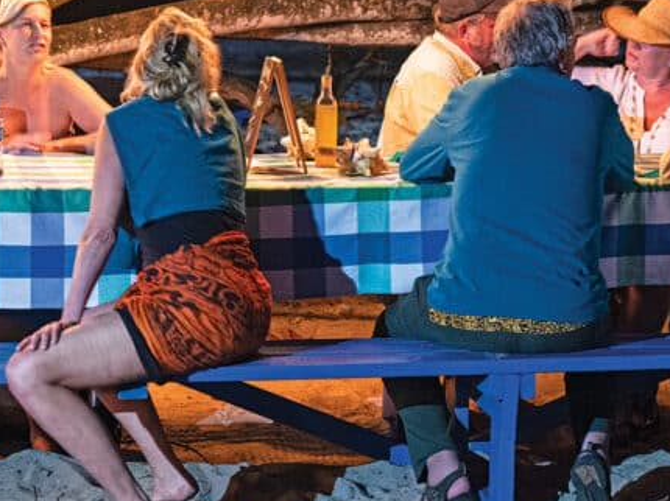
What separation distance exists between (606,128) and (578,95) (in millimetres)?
117

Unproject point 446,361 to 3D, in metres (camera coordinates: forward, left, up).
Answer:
(4.34, -0.27, -0.27)

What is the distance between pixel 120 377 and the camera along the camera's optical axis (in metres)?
4.22

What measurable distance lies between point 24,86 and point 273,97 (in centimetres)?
94

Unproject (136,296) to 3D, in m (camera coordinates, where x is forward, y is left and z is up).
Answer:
(4.23, 0.47, -0.11)

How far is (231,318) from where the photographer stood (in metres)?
4.29

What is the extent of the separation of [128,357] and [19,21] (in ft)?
5.42

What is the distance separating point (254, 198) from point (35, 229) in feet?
1.87

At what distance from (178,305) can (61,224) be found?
1.83 feet

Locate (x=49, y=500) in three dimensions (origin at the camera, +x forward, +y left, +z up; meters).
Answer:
(4.74, 0.75, -0.65)

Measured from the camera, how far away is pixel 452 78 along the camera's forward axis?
211 inches

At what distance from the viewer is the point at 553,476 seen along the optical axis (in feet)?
16.6

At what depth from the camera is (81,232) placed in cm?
463

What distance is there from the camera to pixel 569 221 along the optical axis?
14.2 feet

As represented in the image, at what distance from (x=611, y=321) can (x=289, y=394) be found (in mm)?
1596

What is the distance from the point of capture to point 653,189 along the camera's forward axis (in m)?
4.86

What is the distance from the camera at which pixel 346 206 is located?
478cm

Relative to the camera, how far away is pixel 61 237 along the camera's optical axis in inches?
182
